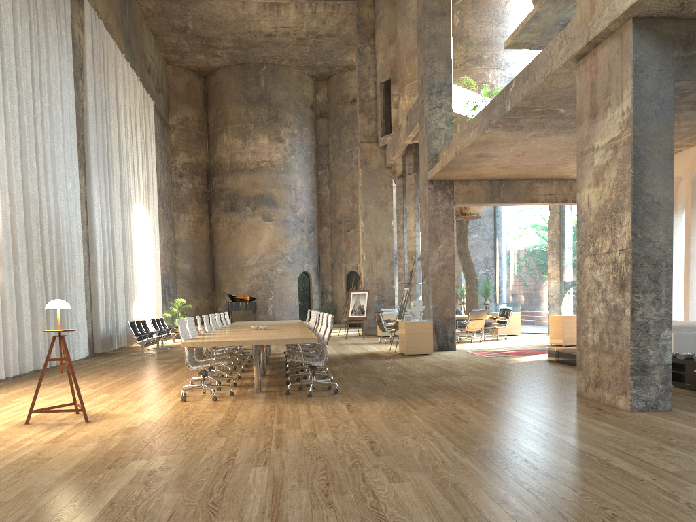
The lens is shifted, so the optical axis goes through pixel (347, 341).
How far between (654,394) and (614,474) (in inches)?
98.6

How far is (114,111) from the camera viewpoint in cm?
1665

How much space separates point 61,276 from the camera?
12164mm

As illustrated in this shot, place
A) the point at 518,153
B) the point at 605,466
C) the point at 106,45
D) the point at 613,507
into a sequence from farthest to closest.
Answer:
1. the point at 106,45
2. the point at 518,153
3. the point at 605,466
4. the point at 613,507

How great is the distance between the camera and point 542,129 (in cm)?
955

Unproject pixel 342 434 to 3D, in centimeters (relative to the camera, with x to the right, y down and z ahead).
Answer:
(-5, 83, 533)

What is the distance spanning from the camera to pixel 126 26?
18.9m

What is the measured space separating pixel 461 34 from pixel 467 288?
27.4 feet

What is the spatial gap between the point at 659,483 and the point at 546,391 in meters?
3.81

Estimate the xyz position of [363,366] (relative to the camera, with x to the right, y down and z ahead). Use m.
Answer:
(0.28, 0.44, 10.96)

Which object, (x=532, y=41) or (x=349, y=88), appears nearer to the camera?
(x=532, y=41)

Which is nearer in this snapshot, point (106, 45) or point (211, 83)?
point (106, 45)

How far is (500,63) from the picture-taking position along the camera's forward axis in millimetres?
16131

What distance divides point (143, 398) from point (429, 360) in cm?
578

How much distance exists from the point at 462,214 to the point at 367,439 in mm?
14192

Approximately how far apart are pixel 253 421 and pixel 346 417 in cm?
94

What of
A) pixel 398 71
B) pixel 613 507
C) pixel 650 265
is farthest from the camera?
pixel 398 71

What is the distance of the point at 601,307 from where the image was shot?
6.51 m

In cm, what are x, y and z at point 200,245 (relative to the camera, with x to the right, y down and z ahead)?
(-666, -438, 2704)

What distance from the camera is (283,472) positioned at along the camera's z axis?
13.7 feet

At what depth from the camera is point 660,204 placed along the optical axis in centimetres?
591

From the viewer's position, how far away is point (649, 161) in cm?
587

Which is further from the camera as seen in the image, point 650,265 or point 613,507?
point 650,265
